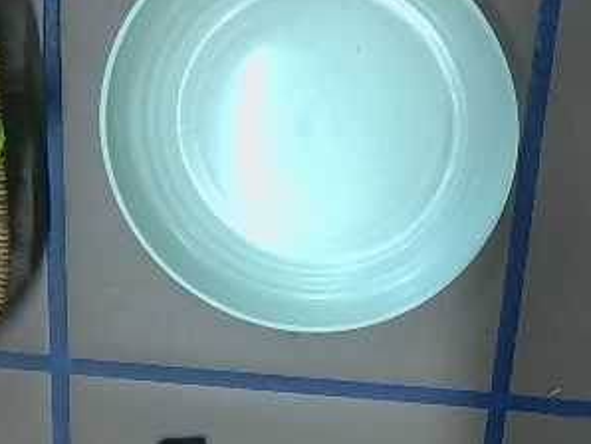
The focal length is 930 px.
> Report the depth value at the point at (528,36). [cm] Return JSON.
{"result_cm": 43.8}
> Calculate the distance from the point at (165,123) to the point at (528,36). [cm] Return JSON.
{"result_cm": 18.1}
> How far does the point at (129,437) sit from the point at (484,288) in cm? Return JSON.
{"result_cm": 21.5}
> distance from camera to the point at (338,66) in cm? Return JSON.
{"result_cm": 45.0}
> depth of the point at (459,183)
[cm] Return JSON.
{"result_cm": 45.1}
